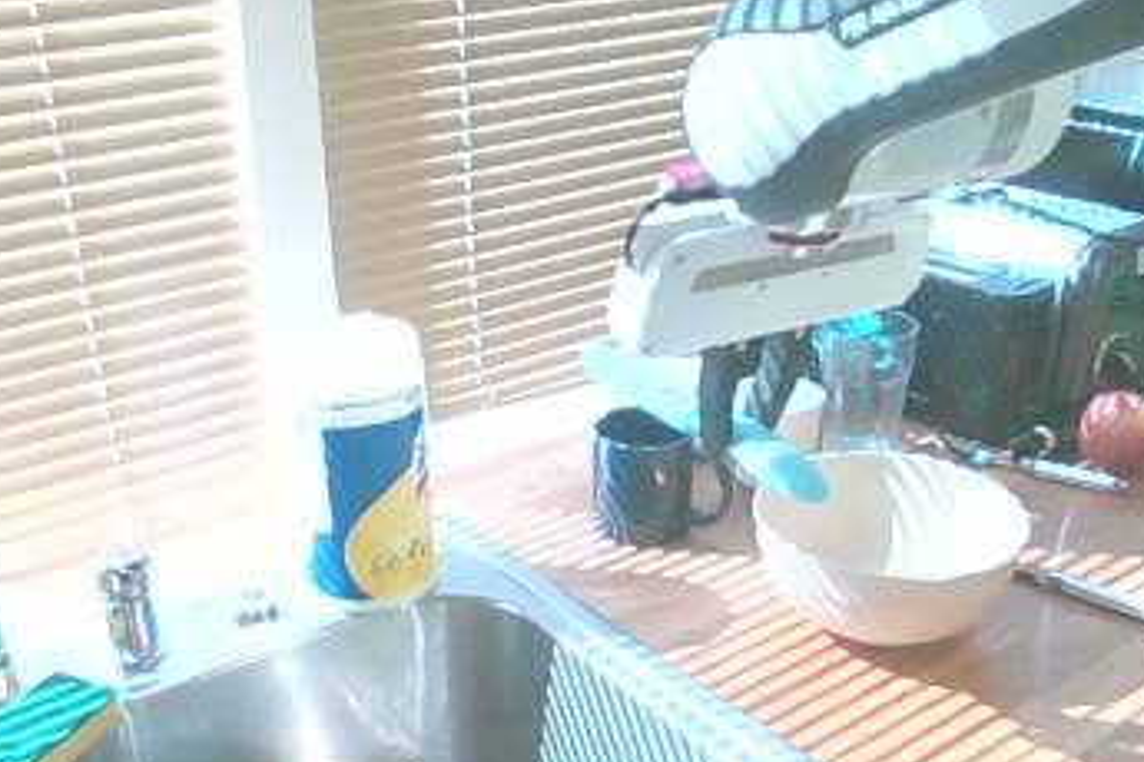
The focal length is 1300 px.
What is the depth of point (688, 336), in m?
0.734
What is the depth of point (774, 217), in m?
0.576
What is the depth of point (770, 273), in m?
0.730
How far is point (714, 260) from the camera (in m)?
0.712
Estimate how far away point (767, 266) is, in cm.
72.9
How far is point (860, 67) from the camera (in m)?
0.500
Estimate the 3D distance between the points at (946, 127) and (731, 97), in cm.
9.4
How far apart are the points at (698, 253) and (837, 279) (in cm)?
10.4
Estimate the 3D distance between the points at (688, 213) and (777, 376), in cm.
14.5
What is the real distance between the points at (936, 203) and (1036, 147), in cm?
14.8
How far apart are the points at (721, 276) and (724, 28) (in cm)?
18.6
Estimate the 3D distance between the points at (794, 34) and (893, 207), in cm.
21.9
